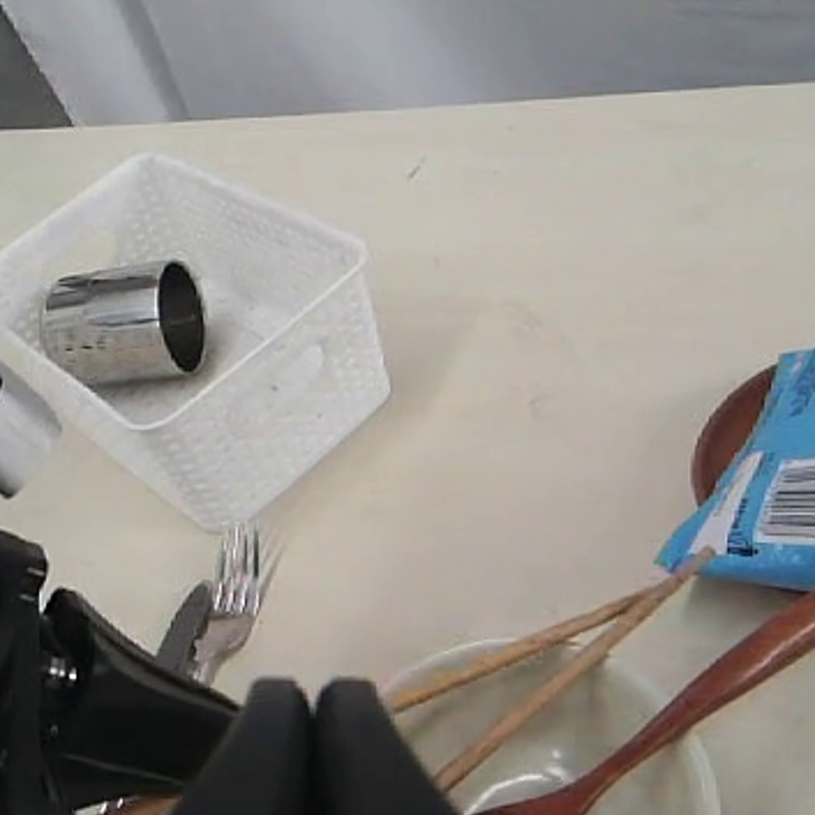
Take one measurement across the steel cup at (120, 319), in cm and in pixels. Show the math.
Real size ≈ 6.4 cm
Edge pixels: (112, 271), (131, 385)
Apparent size = √((131 − 112)² + (385 − 271)²) = 116 px
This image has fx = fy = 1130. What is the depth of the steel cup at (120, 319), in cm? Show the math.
Depth = focal length × real size ÷ apparent size = 1130 × 6.4 ÷ 116 = 62.3 cm
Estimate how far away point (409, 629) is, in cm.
49.4
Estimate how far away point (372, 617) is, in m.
0.50
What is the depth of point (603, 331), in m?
0.58
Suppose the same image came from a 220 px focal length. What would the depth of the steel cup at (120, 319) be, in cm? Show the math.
Depth = focal length × real size ÷ apparent size = 220 × 6.4 ÷ 116 = 12.1 cm
